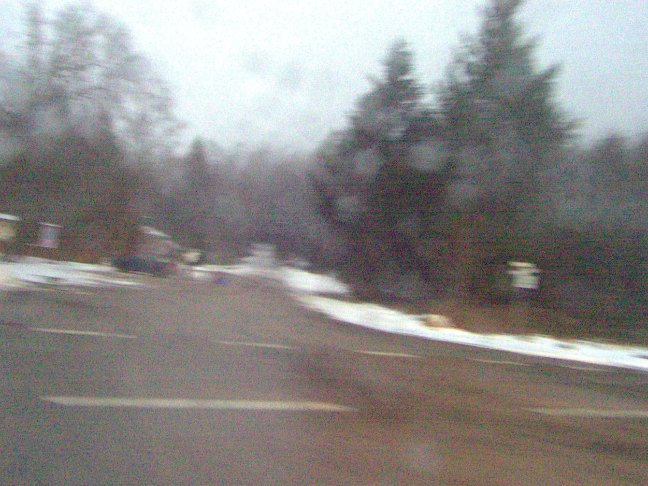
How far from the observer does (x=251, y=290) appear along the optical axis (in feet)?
90.3

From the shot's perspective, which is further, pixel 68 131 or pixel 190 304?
pixel 68 131

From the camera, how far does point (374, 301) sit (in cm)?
3054

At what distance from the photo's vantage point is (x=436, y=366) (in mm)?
9166

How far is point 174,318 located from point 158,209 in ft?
93.5

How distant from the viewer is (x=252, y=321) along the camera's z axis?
1246cm

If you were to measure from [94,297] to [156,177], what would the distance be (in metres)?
22.5

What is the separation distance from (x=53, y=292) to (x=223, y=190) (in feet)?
153

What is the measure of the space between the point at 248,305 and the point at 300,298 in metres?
9.71

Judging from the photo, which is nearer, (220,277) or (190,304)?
(190,304)

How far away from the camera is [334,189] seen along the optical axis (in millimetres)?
35676

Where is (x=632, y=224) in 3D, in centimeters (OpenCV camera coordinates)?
(1695, -91, 2780)

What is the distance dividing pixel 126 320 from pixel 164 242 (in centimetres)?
2619

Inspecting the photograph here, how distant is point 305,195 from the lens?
3413 centimetres

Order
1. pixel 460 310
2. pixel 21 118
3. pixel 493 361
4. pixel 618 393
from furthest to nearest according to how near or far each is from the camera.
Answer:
pixel 21 118 > pixel 460 310 > pixel 493 361 > pixel 618 393

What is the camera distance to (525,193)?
33.1 meters

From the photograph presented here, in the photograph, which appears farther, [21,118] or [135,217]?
[135,217]

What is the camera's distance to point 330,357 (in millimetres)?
8535

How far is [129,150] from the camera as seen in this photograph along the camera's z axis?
3118cm

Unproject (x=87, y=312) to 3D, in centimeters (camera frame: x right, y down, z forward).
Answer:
(-514, 145, 996)

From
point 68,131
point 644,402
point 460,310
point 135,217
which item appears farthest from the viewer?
point 135,217

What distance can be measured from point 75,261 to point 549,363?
96.1ft

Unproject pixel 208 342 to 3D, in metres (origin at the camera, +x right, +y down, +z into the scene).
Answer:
(-2.05, 1.71, 8.27)
